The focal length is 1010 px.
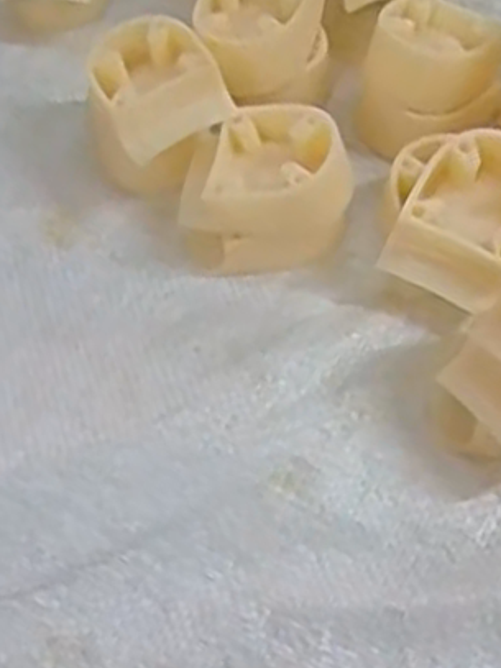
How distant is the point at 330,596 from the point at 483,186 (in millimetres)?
161

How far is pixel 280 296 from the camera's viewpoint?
1.289 feet

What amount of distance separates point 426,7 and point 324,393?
0.177m

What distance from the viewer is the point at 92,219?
1.363ft

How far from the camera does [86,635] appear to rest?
322 millimetres

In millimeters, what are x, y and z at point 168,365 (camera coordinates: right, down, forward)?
(-30, 11, 370)

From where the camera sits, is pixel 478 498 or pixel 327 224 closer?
pixel 478 498

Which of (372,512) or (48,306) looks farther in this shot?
(48,306)

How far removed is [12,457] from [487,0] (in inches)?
12.14

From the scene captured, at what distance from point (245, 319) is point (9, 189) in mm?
121

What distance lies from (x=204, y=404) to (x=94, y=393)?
4.0cm

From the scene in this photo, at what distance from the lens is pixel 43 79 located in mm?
465

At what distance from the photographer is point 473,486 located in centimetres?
35.2

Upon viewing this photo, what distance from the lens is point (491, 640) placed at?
0.321m

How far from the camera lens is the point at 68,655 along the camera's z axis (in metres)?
0.317

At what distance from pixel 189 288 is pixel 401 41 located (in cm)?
12.8

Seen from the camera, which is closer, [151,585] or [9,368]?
[151,585]

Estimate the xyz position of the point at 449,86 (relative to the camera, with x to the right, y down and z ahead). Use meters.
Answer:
(0.078, -0.097, 0.420)

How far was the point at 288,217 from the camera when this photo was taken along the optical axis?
379 millimetres

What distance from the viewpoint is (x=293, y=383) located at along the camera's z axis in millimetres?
367

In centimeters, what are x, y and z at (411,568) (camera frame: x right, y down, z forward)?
(5.3, 7.8, 33.7)
